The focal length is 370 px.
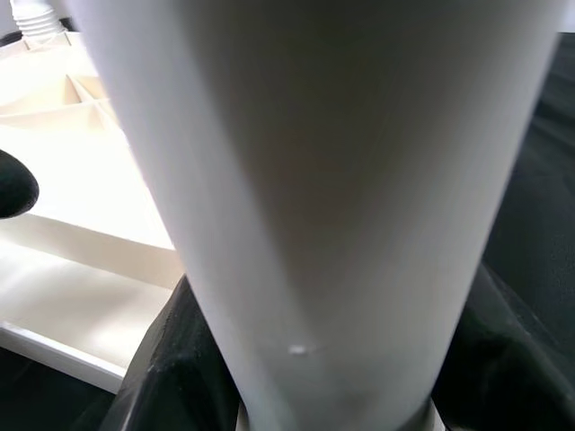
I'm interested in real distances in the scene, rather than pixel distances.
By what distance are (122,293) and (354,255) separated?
19.0 centimetres

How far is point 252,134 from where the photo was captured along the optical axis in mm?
47

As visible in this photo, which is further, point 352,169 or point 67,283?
point 67,283

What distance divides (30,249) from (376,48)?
25.5cm

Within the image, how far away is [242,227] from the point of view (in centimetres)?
5.4

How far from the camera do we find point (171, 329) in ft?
0.199

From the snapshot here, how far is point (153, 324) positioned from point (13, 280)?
0.192m

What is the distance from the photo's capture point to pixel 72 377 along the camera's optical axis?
0.163 meters

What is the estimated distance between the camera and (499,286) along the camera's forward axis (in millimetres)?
63

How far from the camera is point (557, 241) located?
248 mm

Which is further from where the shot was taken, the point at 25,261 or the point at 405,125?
the point at 25,261

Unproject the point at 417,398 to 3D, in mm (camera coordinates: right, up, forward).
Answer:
(21, -31, 59)

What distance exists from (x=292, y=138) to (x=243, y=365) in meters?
0.038

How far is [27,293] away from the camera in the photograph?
199mm

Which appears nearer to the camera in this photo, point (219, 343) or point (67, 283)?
point (219, 343)

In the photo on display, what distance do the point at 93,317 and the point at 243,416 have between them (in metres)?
0.161

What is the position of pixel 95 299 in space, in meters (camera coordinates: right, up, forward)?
(-0.108, -0.050, 0.204)

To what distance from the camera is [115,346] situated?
0.173 meters

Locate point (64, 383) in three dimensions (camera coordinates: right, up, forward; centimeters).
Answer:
(-9.8, -7.6, 15.9)

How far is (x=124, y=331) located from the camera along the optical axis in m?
0.185
